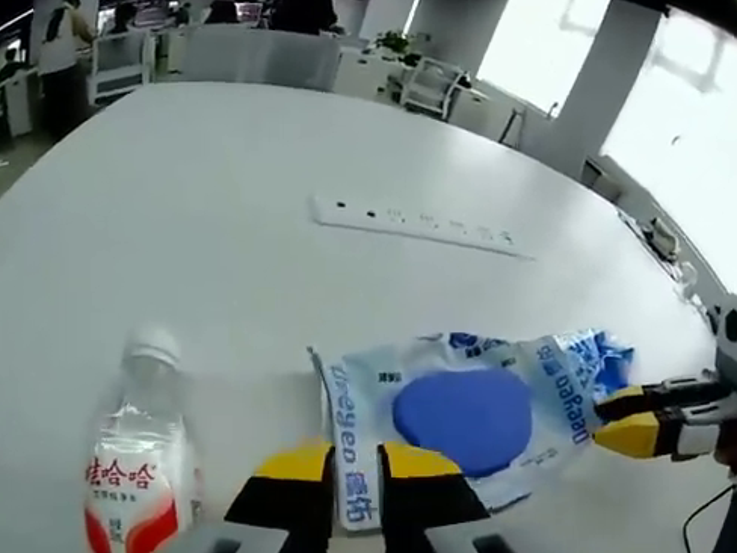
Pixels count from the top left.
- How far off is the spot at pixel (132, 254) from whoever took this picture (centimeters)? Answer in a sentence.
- It's about 21.0 cm away.
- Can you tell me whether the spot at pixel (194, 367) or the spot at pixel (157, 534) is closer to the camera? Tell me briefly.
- The spot at pixel (157, 534).
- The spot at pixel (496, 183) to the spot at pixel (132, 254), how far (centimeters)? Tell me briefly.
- Somewhere around 59.9 cm.
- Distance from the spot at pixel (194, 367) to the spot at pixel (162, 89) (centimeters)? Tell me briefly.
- ~74.3 cm
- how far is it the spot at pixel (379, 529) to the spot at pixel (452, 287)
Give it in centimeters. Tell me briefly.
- Straight line: 21.7 cm.
